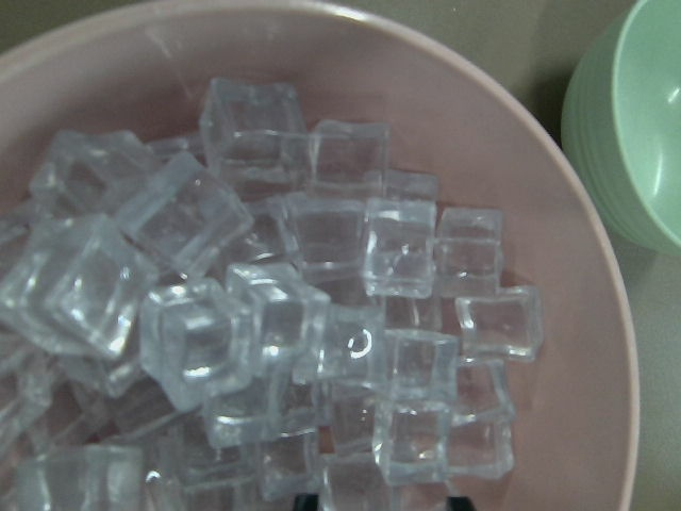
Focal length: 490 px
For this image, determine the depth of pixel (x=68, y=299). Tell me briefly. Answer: The z-distance from the camera to pixel (x=68, y=299) is 10.5 centimeters.
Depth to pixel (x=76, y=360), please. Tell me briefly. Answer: From where the picture was taken, pixel (x=76, y=360) is about 11.9 centimeters away.
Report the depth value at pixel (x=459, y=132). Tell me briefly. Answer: The estimated depth of pixel (x=459, y=132) from the camera is 14.5 centimeters.
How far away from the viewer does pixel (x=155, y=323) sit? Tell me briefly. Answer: Seen from the camera, pixel (x=155, y=323) lies at a depth of 11.8 centimeters.
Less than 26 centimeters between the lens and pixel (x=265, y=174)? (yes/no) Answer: Yes
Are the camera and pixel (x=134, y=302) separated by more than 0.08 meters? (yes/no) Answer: Yes
